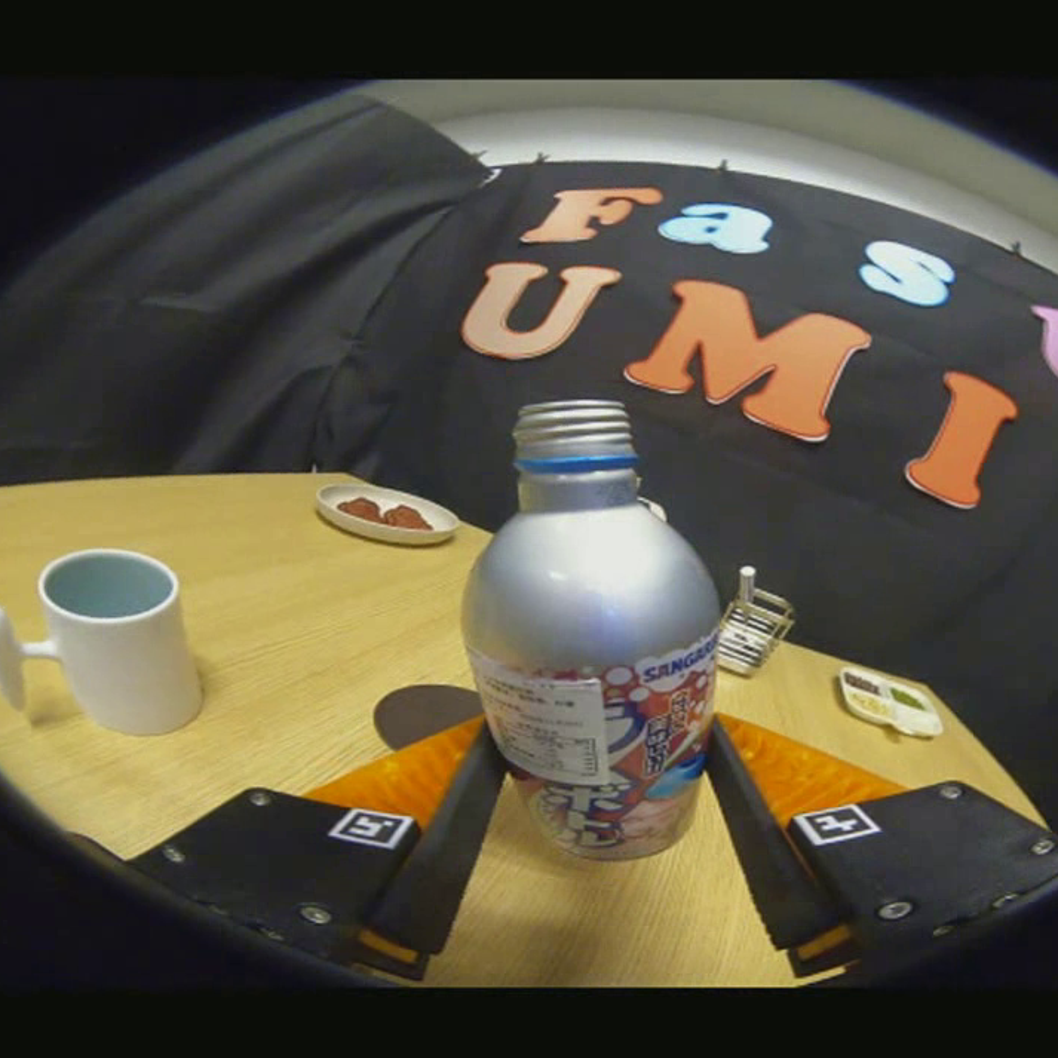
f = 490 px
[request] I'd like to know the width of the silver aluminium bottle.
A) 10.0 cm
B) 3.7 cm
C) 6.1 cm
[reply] C
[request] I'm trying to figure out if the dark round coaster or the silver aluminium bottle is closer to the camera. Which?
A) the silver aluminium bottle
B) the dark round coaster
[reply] A
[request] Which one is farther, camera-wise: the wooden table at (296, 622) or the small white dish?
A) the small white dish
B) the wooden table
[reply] A
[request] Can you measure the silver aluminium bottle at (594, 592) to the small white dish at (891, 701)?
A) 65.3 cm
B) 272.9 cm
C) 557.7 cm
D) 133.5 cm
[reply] A
